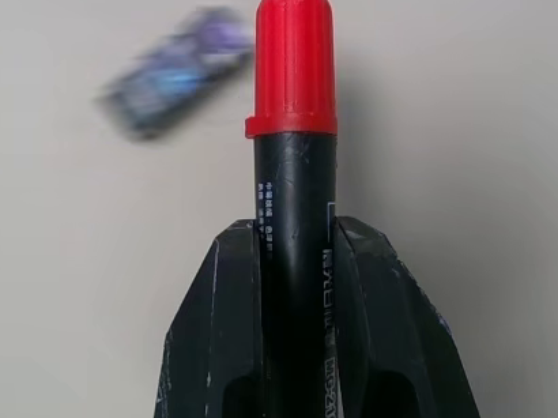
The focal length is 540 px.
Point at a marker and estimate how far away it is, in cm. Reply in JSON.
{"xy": [293, 124], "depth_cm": 10.8}
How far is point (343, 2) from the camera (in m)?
0.171
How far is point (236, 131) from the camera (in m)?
0.168
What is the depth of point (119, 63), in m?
0.168
